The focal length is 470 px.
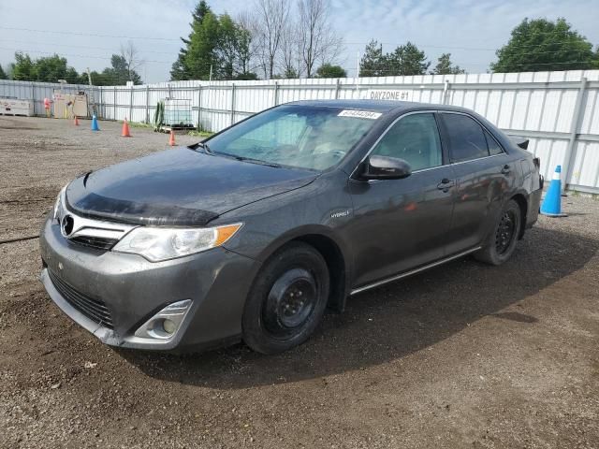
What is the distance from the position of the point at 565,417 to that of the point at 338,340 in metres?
1.42

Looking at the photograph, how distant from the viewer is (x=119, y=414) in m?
2.42

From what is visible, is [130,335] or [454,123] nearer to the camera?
[130,335]

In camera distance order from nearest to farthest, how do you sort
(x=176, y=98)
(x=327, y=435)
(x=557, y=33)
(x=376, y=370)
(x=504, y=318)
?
(x=327, y=435) → (x=376, y=370) → (x=504, y=318) → (x=176, y=98) → (x=557, y=33)

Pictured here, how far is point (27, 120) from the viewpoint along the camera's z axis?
31.1 m

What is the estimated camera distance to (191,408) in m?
2.50

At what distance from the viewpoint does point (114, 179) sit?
3121mm

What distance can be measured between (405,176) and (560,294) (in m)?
2.38

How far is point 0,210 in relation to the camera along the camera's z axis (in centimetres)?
635

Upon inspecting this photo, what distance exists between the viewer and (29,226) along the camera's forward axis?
559 cm

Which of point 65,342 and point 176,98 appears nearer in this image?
point 65,342

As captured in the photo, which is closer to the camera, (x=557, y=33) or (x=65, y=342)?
(x=65, y=342)

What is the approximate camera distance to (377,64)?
6444 centimetres

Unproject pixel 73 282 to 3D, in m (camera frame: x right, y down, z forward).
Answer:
(-1.28, 0.33, 2.65)

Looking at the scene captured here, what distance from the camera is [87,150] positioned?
1427cm

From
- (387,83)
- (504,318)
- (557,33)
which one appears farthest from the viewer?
(557,33)

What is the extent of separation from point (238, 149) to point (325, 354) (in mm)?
1788

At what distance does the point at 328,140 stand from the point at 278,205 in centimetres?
100

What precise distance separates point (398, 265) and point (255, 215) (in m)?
1.48

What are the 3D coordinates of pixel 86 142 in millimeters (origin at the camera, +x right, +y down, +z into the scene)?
(-7635, -2937, 16797)

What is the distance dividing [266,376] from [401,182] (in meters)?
1.74

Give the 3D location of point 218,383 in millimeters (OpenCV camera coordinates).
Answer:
(-470, 927, 2721)

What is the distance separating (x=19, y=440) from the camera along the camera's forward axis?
7.20ft
